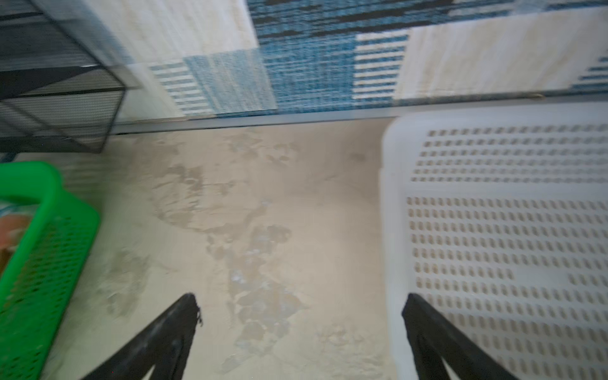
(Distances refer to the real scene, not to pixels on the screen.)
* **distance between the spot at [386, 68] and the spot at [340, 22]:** 9.9 cm
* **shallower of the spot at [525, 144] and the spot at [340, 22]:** the spot at [525, 144]
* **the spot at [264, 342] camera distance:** 25.5 cm
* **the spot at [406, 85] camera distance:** 35.4 cm
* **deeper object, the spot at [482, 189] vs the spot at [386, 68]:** the spot at [386, 68]
